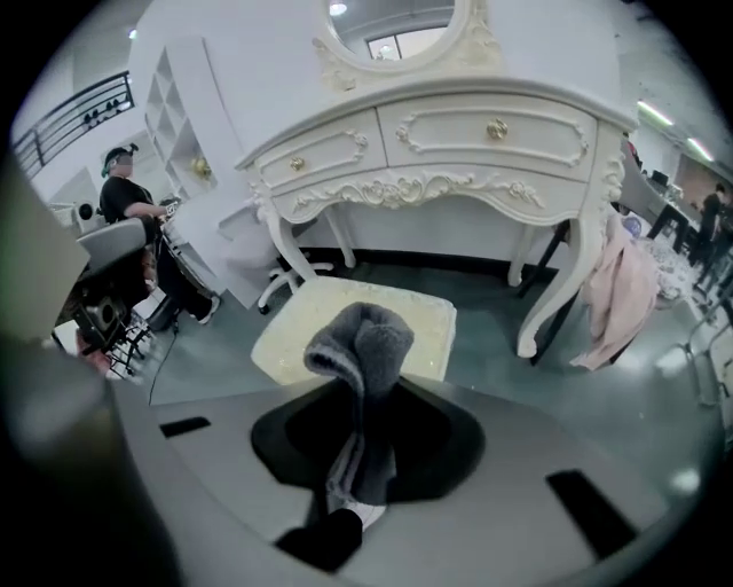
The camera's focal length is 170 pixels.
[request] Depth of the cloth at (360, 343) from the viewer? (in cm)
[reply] I'd estimate 8.9 cm.
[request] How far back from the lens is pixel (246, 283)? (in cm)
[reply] Looks like 103.1 cm.
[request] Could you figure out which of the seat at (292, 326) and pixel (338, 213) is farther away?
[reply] Pixel (338, 213), I'd say.
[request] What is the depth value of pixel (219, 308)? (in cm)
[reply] Around 119.8 cm.
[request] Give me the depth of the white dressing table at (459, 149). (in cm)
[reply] 23.1 cm, roughly.
